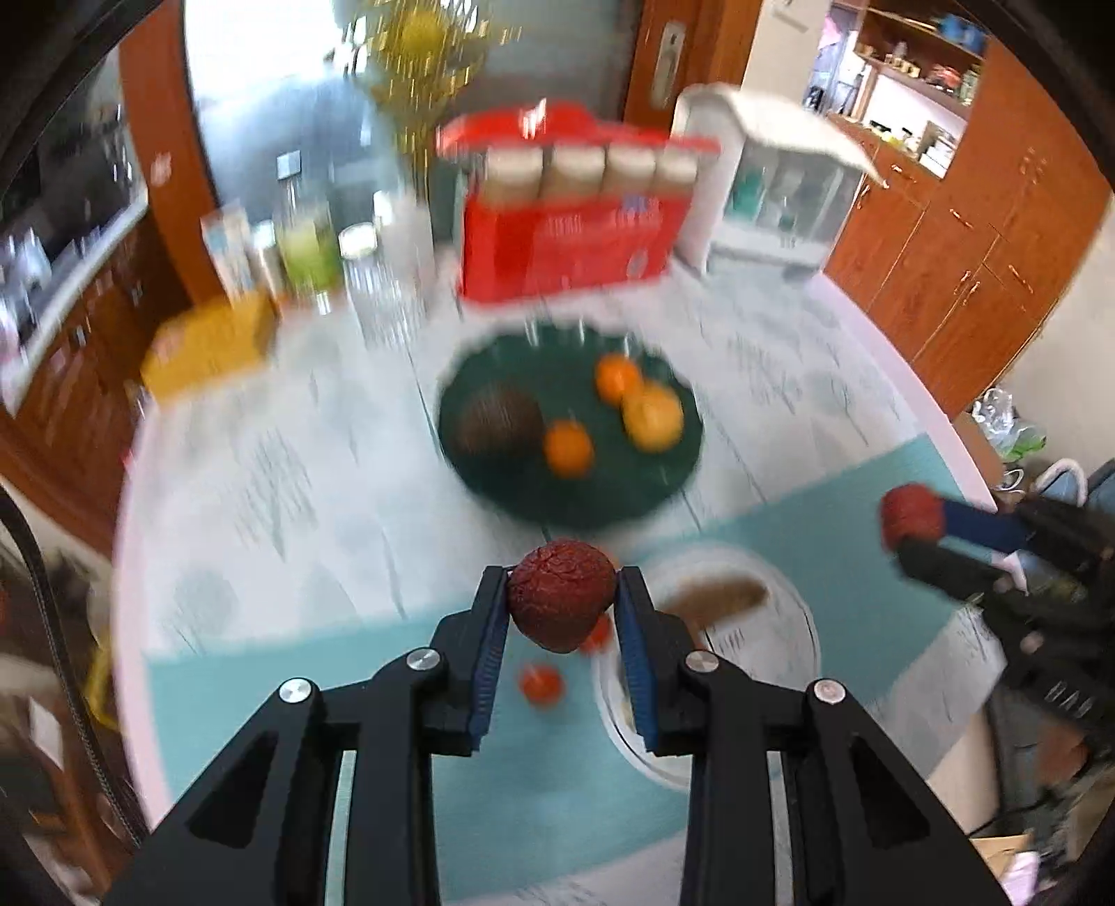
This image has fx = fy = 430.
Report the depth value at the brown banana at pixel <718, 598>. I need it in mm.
291 millimeters
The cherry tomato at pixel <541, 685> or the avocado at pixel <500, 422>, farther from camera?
the avocado
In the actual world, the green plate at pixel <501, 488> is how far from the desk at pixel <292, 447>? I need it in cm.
21.4 centimeters
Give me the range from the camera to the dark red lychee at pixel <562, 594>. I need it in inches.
4.3 inches
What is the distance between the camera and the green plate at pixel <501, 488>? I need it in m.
0.336 meters
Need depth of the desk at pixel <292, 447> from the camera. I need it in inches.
14.0 inches
